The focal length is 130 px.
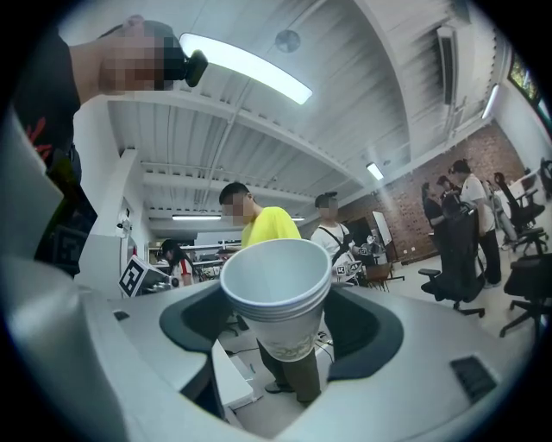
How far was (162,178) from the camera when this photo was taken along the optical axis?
1844 millimetres

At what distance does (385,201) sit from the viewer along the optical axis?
10.774 feet

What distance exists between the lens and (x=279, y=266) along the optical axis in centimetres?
11.1

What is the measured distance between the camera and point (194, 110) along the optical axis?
3.776 feet

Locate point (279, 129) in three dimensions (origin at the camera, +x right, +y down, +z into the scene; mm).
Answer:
(19, -1203, 1605)

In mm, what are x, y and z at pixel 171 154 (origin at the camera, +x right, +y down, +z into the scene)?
(-1650, -984, 1584)

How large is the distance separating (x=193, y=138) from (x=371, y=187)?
469.0cm

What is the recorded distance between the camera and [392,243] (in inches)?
119.28

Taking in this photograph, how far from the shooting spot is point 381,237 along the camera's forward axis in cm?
250.4

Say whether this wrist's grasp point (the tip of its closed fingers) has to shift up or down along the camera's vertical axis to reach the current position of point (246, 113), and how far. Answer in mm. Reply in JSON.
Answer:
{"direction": "up", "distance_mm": 1308}

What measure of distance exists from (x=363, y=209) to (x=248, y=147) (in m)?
3.858

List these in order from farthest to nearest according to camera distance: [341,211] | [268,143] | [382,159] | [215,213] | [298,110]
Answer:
[341,211]
[215,213]
[382,159]
[268,143]
[298,110]

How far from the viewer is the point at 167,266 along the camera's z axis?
8.465ft

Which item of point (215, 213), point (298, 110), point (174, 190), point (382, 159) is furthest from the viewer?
point (215, 213)

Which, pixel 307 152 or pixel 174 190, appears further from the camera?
pixel 174 190

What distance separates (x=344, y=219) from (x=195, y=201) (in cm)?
467.3

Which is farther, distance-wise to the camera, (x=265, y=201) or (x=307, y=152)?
(x=265, y=201)

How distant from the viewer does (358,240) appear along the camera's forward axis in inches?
127.53

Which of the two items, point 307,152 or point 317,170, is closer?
point 307,152

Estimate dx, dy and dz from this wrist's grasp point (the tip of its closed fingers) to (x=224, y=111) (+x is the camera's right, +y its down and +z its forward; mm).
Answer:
(-568, -1202, 1032)

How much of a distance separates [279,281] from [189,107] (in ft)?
5.671

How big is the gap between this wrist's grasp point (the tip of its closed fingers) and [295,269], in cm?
2.4

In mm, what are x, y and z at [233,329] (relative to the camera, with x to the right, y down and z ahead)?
(-808, 2042, 1895)

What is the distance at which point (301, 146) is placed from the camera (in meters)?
1.889

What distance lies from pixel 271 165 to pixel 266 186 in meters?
0.729

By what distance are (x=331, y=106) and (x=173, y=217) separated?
367.8 centimetres

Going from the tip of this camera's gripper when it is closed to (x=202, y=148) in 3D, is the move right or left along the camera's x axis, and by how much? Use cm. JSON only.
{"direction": "left", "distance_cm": 113.8}
